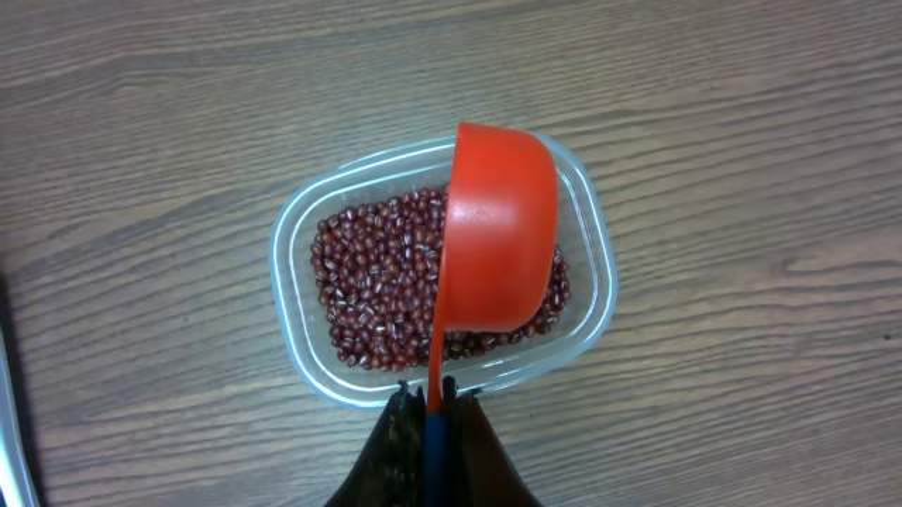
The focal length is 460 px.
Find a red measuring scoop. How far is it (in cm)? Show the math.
Location: (502, 189)
Opposite edges: (439, 266), (547, 278)
Apparent size = sqrt((547 - 439)^2 + (278 - 266)^2) = 109 px
Actual size: about 2.8 cm
Distance = focal length * actual size / apparent size = 460 * 2.8 / 109 = 11.8 cm
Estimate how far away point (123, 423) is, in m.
0.273
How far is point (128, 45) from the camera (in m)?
0.294
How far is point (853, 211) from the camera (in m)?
0.302
